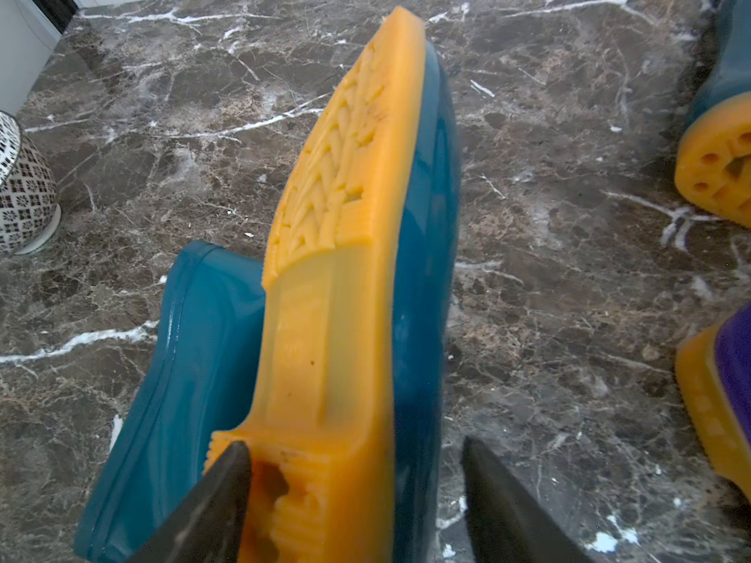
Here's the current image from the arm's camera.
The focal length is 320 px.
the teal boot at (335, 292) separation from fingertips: 49 mm
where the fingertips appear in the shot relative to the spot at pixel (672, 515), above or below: above
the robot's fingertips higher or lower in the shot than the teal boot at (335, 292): lower
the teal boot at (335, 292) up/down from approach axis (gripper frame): up 47 mm
